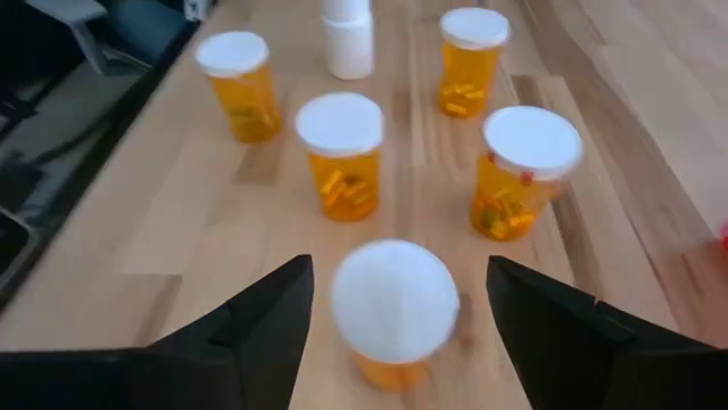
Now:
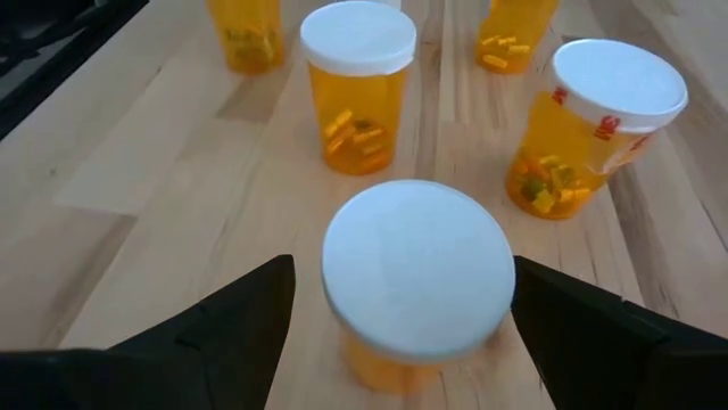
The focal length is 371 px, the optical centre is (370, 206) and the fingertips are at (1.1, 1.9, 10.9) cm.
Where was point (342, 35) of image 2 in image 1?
[329, 127]
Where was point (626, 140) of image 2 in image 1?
[542, 185]
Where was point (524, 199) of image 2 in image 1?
[484, 228]
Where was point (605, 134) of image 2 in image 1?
[526, 183]
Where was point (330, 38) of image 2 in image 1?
[319, 131]
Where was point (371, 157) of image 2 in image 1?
[361, 206]
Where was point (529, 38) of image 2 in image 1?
[482, 85]
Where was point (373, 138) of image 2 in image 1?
[361, 190]
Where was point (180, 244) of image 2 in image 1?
[219, 294]
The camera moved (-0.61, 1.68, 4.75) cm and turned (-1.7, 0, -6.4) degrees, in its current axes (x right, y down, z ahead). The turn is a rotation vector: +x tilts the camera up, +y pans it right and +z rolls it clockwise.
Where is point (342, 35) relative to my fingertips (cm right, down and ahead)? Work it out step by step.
In image 1: (329, 127)
Lens distortion: small
With the camera's turn undone = (329, 127) rotated by (1.7, 0, 6.4) degrees = (338, 111)
Parallax in y = 111 − 35 = 76 px
Pixels from centre = 111 − 206 = -95 px
Depth = (focal length × move down − pixels from centre × move ahead) ÷ parallax = (371 × 1.68 − (-95) × 4.75) ÷ 76 = (623.28 − (-451.25)) ÷ 76 = 1074.53 ÷ 76 = 14.1 cm
Right of the camera = (x − centre x) × depth ÷ focal length = (342 − 370) × 14.1 ÷ 371 = -1.1 cm
Down from the camera = (y − centre y) × depth ÷ focal length = (35 − 206) × 14.1 ÷ 371 = -6.5 cm
Offset = (right, down, depth) − fingertips = (-1.1, -6.5, 14.1) − (1.1, 1.9, 10.9) = (-2.2, -8.4, 3.2) cm
Between the fingers? no
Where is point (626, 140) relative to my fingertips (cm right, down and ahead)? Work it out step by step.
In image 1: (542, 185)
Lens distortion: small
With the camera's turn undone = (542, 185) rotated by (1.7, 0, 6.4) degrees = (544, 193)
Parallax in x = 544 − 626 = -82 px
Pixels from centre = 544 − 370 = 174 px
Depth = (focal length × move right − pixels from centre × move ahead) ÷ parallax = (371 × (-0.61) − 174 × 4.75) ÷ (-82) = (-226.31 − 826.5) ÷ (-82) = -1052.81 ÷ (-82) = 12.8 cm
Right of the camera = (x − centre x) × depth ÷ focal length = (626 − 370) × 12.8 ÷ 371 = 8.8 cm
Down from the camera = (y − centre y) × depth ÷ focal length = (140 − 206) × 12.8 ÷ 371 = -2.3 cm
Offset = (right, down, depth) − fingertips = (8.8, -2.3, 12.8) − (1.1, 1.9, 10.9) = (7.7, -4.2, 1.9) cm
Between the fingers? no
